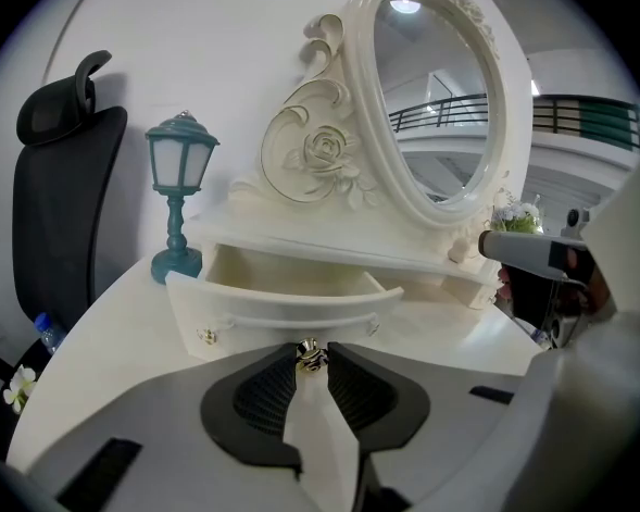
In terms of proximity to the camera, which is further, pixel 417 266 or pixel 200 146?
pixel 417 266

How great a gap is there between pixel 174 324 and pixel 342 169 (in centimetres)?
28.5

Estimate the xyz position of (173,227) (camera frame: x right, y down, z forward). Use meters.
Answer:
(-0.168, -0.034, 0.147)

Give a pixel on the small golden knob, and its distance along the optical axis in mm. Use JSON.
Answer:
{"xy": [310, 354], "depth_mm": 97}

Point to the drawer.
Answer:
(289, 307)

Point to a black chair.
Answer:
(61, 200)

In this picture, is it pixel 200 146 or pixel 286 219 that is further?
pixel 286 219

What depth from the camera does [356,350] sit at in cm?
9.0

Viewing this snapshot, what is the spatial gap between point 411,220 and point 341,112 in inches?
8.99

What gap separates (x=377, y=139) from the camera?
21.0cm

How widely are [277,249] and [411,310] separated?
26.3cm

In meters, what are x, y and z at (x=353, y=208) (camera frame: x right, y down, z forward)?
(0.056, -0.079, 0.264)

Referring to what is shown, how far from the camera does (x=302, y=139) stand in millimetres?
193

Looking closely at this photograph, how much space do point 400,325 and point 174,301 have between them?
0.872 feet

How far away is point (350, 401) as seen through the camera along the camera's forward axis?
0.235 feet

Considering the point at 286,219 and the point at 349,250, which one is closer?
the point at 349,250

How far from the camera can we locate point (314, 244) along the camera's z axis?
0.13 m

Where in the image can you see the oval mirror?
[440,102]

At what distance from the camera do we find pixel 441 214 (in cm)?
30.5

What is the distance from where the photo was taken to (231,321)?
86 millimetres

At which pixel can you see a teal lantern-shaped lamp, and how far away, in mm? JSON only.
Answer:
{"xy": [182, 183], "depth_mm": 124}

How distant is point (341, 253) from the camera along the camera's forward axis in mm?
135
